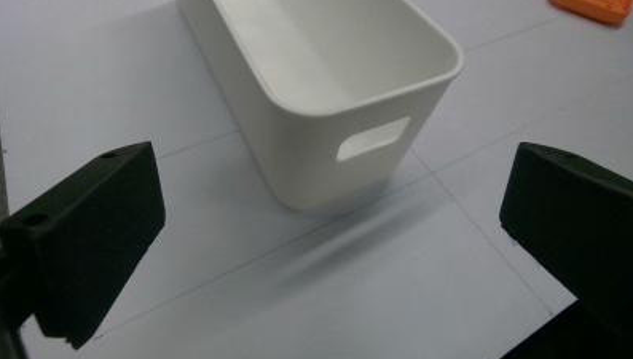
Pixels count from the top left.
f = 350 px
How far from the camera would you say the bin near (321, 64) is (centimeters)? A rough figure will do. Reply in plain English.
The camera sees the bin near (321, 64) at a depth of 29 cm.
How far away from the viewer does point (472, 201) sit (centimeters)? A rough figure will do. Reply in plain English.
Along the camera's viewing axis, point (472, 201) is 23 cm out.
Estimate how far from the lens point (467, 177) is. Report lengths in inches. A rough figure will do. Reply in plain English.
The distance from the camera to point (467, 177) is 9 in.
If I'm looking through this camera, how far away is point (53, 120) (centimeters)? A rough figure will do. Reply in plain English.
The distance from the camera to point (53, 120) is 24 cm.
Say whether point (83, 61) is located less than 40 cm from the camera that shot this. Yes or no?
yes
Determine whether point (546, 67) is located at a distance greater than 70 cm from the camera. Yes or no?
no
